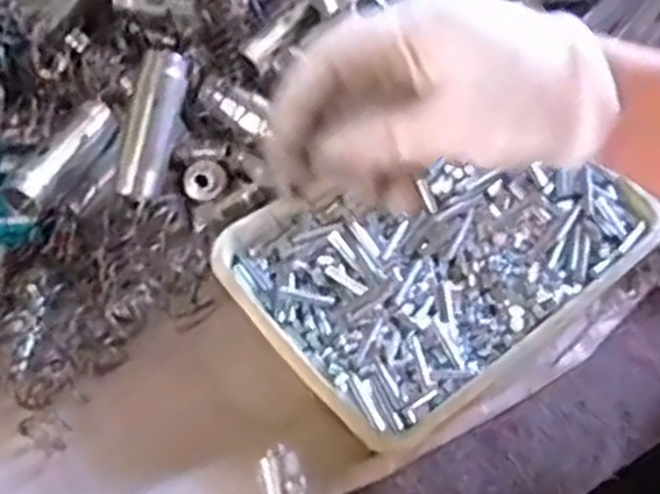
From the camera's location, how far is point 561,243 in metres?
0.40

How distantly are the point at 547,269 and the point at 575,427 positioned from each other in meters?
0.08

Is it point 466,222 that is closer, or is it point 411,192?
point 411,192

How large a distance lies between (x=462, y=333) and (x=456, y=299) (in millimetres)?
18

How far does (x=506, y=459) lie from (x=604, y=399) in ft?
0.20

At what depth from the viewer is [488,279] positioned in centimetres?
40.0

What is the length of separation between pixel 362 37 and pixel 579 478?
0.24 m

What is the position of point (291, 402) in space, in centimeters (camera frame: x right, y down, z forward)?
(-1.8, 7.4, 37.9)

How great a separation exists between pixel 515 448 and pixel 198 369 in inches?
6.28

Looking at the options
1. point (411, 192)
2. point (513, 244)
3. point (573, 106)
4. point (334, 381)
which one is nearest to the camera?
point (573, 106)

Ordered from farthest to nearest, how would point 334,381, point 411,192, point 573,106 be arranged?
point 334,381, point 411,192, point 573,106

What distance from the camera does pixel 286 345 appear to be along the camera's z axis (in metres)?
0.36

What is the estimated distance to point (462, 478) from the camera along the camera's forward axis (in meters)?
0.37

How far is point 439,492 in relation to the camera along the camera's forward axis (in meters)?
0.36

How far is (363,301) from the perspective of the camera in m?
0.39

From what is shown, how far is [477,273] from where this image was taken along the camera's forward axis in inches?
15.78

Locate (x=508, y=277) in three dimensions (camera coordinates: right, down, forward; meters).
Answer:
(0.090, 0.015, 0.399)

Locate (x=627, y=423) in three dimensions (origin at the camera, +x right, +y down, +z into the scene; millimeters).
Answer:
(151, 90, 399)

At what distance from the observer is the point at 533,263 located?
40.0 centimetres

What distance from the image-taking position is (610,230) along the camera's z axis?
0.41 m

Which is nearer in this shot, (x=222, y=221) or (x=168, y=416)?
(x=168, y=416)

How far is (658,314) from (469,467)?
5.27 inches

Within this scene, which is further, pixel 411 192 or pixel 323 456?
pixel 323 456
